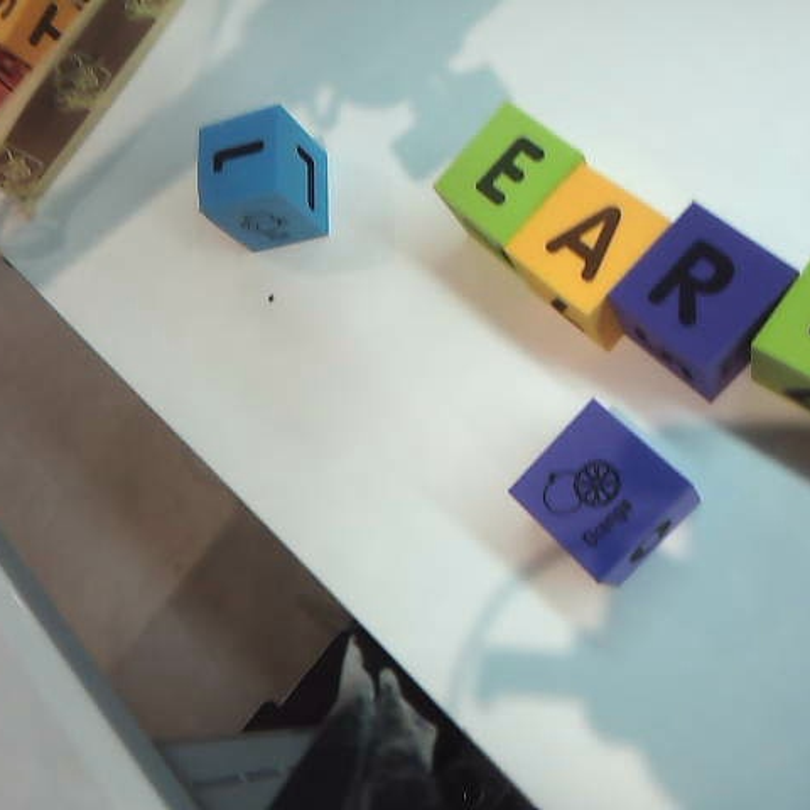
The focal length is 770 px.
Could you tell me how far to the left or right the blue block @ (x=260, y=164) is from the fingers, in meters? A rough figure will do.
0.10 to the left
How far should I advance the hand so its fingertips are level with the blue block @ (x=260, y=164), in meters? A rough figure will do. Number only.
0.35
